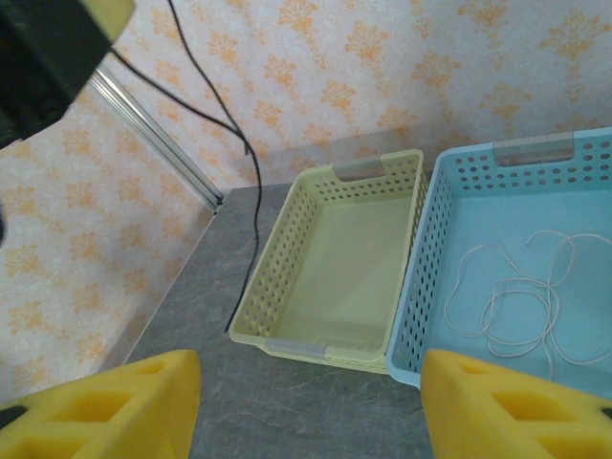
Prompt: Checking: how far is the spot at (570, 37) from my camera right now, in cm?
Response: That's 38.3 centimetres.

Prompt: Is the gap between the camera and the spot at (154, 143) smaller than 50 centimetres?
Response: no

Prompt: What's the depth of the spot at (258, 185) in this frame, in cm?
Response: Roughly 79.1 centimetres from the viewpoint.

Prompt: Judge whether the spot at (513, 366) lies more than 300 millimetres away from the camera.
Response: yes

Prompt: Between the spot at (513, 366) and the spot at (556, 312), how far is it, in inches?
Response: Around 2.8 inches, point to point.

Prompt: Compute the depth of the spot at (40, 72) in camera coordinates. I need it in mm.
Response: 169 millimetres, roughly.

